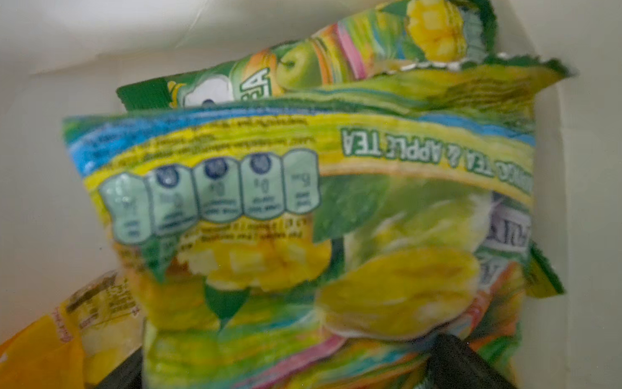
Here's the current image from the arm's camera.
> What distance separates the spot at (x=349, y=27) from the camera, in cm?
9.4 centimeters
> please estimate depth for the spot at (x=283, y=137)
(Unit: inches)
2.7 inches
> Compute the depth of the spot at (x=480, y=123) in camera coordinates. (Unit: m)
0.084 meters
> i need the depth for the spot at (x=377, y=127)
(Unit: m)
0.073 meters
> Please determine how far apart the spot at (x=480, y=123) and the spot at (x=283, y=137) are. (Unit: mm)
59 millimeters
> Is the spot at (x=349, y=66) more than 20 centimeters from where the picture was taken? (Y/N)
N
